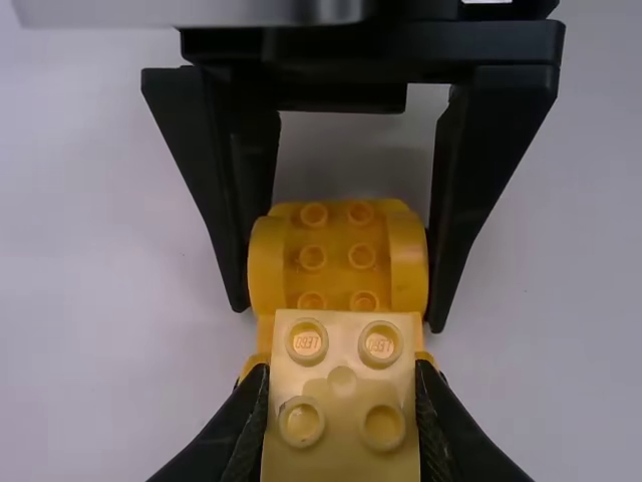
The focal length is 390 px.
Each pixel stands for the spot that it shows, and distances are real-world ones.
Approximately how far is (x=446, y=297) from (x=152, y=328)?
10.7cm

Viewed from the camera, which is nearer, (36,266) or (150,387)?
(150,387)

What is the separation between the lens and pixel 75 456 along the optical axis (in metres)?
0.130

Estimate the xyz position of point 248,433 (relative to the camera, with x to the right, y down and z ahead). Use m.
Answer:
(-0.015, 0.034, 0.070)

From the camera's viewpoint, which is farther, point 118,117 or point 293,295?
point 118,117

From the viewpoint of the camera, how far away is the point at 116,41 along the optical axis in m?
0.222

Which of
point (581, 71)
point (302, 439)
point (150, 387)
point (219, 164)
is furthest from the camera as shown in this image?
point (581, 71)

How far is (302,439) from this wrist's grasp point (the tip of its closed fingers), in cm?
1.5

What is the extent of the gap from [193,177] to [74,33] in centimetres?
19.0

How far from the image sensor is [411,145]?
0.177m

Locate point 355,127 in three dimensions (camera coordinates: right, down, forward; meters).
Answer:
(0.012, -0.055, 0.184)

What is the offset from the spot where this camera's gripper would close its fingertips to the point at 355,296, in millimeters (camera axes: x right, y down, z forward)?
(8, -18, 28)

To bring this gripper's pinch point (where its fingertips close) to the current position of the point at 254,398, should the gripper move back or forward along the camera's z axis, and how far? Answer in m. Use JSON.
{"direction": "back", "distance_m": 0.020}

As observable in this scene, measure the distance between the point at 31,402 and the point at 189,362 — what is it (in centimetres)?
5.7

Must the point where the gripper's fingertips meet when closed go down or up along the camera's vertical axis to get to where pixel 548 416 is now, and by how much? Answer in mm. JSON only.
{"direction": "down", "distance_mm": 21}

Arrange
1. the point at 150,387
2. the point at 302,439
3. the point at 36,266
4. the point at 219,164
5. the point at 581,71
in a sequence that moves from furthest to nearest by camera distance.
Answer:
the point at 581,71
the point at 36,266
the point at 150,387
the point at 219,164
the point at 302,439

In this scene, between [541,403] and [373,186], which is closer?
[541,403]

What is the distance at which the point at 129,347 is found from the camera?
0.145 meters

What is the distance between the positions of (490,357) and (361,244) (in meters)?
0.061

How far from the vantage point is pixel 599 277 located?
0.145 meters

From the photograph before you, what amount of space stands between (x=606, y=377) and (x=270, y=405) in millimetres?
116

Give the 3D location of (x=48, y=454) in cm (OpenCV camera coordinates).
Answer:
(-9.5, 7.0, 13.1)

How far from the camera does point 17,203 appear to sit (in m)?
0.177

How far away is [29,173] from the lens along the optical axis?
0.605 feet

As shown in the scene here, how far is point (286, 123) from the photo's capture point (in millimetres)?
187

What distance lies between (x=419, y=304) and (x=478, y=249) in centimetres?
4.9

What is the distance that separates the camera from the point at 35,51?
22.3cm
